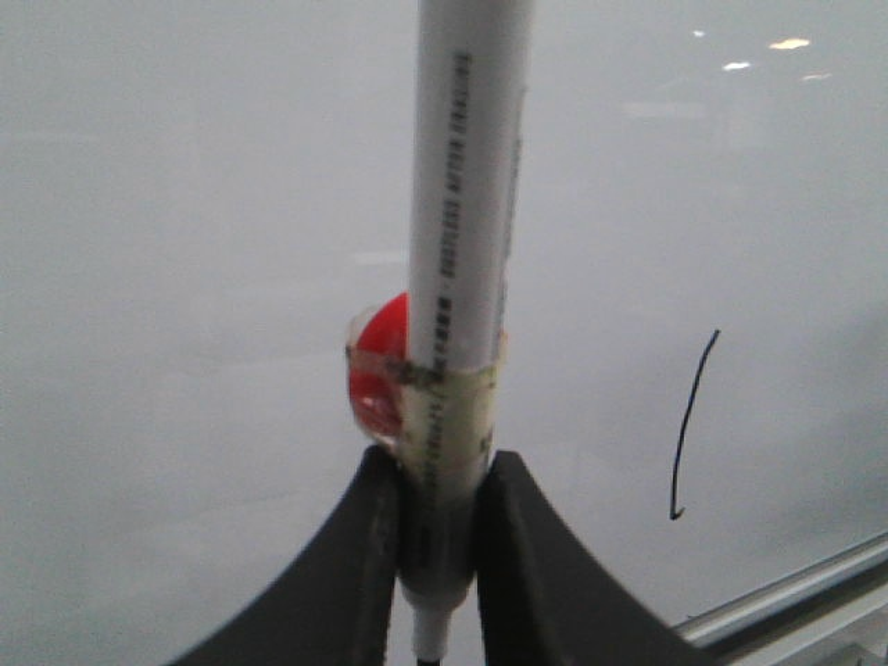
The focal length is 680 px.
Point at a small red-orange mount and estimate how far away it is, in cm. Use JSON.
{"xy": [375, 394], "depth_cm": 10.6}
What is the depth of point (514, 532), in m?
0.086
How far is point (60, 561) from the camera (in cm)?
21.6
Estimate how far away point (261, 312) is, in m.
0.233
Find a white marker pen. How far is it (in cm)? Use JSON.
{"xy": [473, 40], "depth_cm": 8.0}
